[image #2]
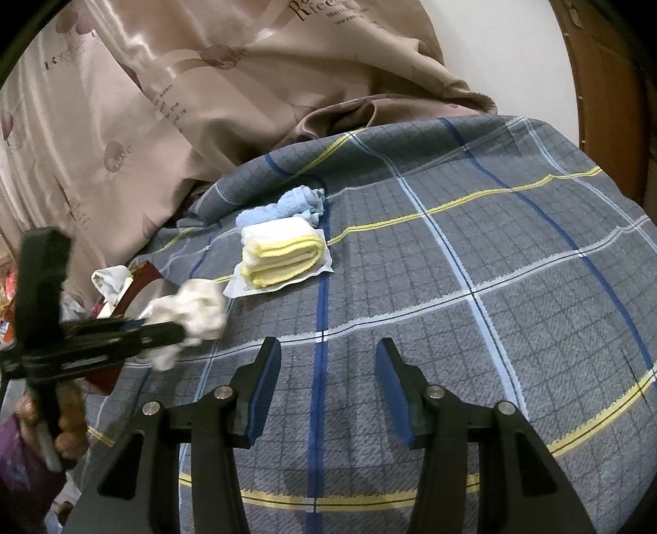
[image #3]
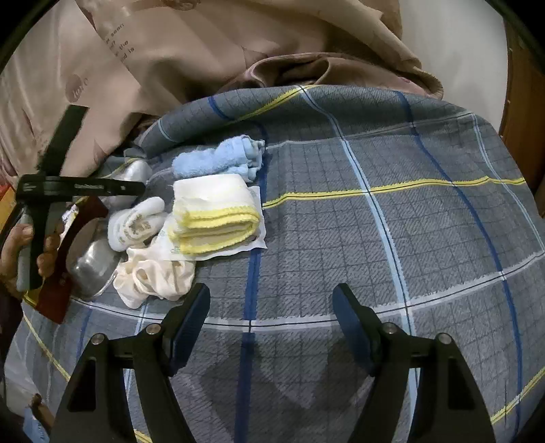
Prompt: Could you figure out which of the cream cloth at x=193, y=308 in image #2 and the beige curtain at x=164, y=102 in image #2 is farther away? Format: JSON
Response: {"result": "beige curtain"}

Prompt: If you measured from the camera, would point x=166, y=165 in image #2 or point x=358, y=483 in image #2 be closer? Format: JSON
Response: {"result": "point x=358, y=483 in image #2"}

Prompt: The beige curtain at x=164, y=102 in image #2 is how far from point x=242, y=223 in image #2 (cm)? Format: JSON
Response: {"result_cm": 23.0}

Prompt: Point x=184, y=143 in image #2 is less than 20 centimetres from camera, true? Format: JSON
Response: {"result": false}

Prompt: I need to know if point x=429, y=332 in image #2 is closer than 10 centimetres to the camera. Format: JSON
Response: {"result": false}

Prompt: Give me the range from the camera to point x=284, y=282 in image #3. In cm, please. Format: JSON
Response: {"result_cm": 14.3}

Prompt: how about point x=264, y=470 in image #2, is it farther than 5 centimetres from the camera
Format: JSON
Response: {"result": true}

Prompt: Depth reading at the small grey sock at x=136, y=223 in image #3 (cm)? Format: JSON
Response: {"result_cm": 16.2}

